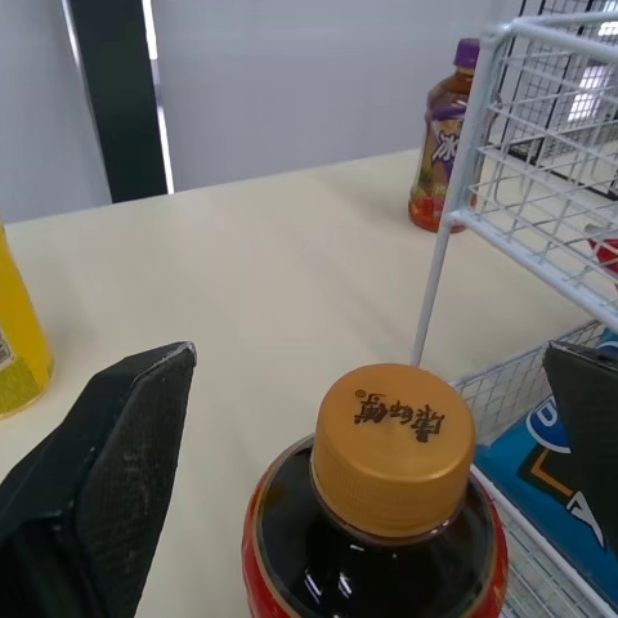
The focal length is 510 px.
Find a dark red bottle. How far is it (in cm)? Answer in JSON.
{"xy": [370, 520], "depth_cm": 9.0}
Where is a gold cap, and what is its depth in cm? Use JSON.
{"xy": [395, 428], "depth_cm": 9.2}
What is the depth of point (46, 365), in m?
0.29
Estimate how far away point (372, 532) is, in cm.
9.2
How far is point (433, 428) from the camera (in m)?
0.09
